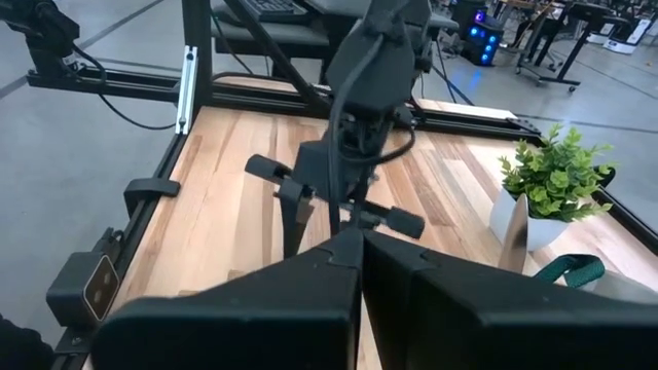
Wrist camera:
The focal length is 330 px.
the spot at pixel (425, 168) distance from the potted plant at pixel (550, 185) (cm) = 23.6
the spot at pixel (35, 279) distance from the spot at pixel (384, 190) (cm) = 139.1
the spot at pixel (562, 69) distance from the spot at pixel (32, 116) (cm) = 588.2
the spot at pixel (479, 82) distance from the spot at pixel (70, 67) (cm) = 446.3
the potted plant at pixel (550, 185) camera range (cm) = 37.9
